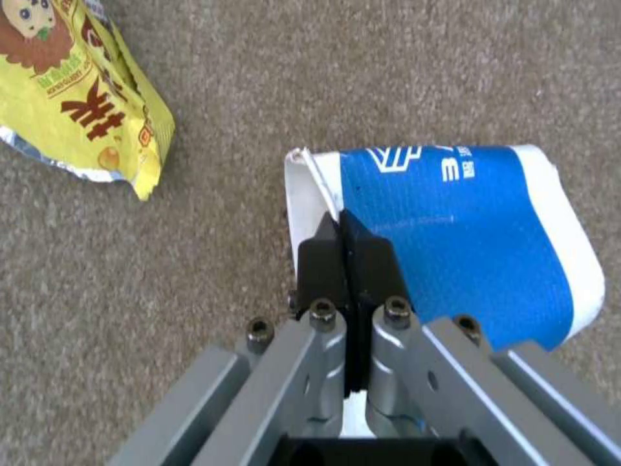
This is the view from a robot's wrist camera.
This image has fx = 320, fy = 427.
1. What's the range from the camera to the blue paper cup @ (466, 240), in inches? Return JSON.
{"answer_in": 5.3}
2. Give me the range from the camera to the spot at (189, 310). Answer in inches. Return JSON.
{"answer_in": 5.5}
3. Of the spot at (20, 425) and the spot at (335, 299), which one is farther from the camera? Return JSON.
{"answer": "spot at (20, 425)"}
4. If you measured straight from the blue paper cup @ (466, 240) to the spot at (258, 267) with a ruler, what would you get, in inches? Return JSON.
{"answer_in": 3.7}
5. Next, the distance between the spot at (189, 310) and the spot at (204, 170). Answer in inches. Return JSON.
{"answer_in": 1.9}
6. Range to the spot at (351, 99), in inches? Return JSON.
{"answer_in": 6.0}
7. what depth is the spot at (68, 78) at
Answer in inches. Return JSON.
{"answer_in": 4.7}
